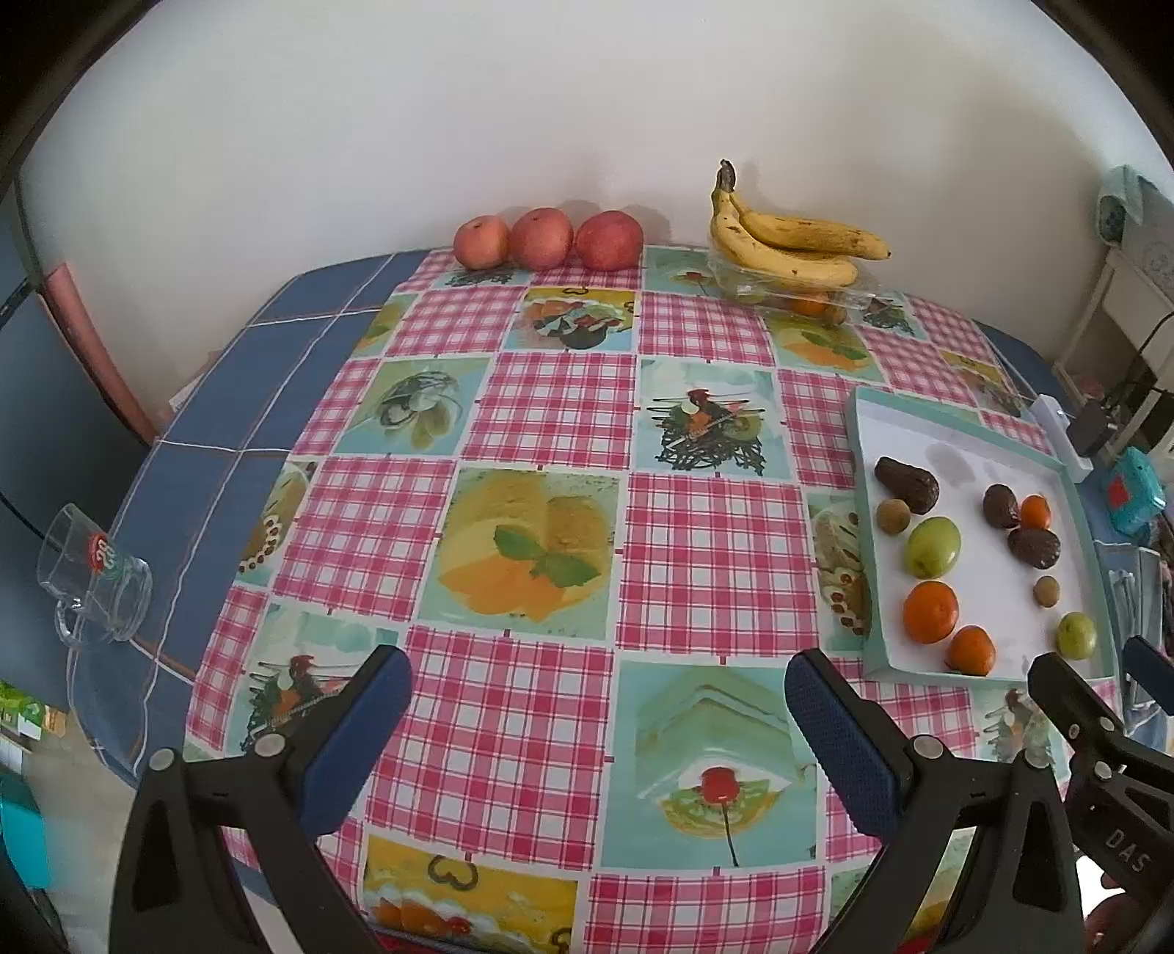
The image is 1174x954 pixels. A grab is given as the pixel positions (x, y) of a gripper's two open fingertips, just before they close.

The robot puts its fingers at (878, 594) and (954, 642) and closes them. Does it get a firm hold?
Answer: No

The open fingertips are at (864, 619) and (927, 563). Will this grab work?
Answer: No

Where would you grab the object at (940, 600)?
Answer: [[902, 580], [934, 663]]

